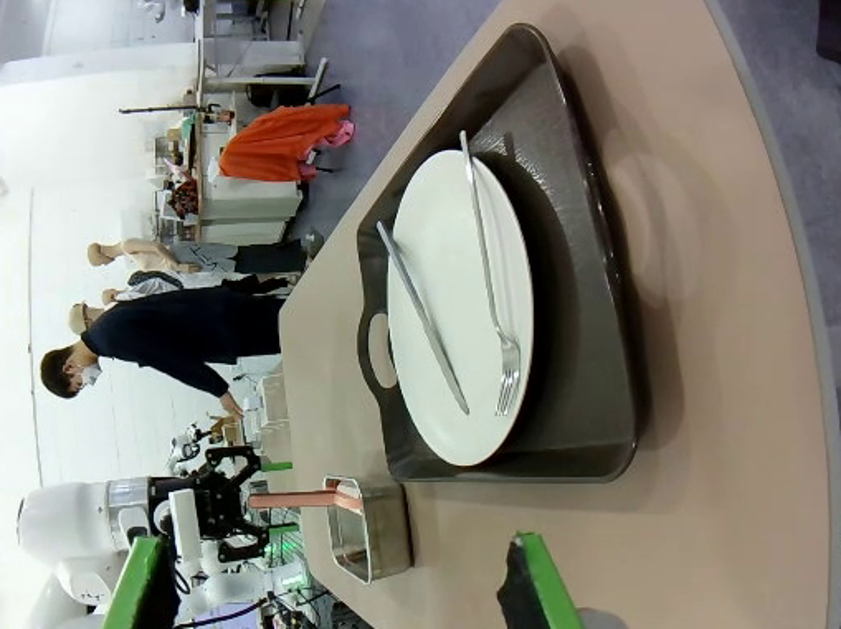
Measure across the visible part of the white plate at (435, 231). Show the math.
Real size ≈ 25.5 cm
Edges: (454, 150), (467, 464)
Size in the image = sqrt((467 - 454)^2 + (464 - 150)^2) = 314 px
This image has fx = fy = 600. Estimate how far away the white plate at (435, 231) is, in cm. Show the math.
Distance = focal length * real size / size in the image = 600 * 25.5 / 314 = 48.7 cm
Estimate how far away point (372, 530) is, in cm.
65.3
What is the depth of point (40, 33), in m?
3.459
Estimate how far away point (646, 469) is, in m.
0.315
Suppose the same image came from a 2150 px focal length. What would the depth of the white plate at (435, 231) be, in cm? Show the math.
Distance = focal length * real size / size in the image = 2150 * 25.5 / 314 = 174.6 cm
